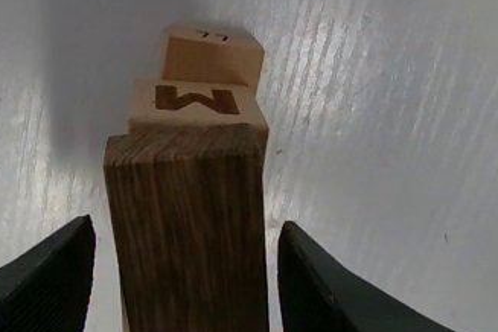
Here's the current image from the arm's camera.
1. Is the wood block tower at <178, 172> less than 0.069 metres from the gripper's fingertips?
Yes.
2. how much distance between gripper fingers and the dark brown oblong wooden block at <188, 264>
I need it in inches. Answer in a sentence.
The gap from the gripper tips to the dark brown oblong wooden block at <188, 264> is around 1.2 inches.
